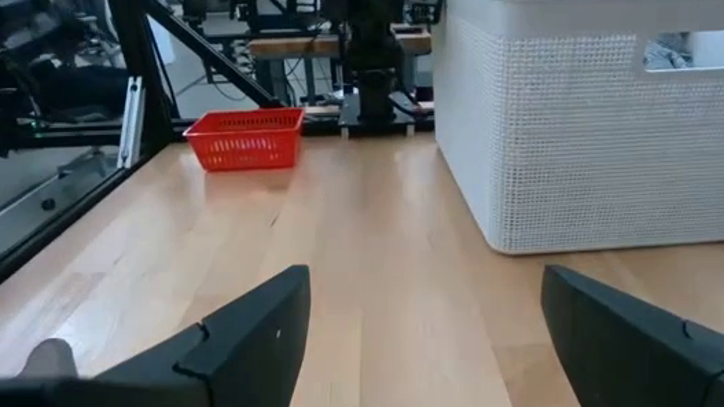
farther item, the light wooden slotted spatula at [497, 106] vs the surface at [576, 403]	not in view
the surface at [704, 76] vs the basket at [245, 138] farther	the basket at [245, 138]
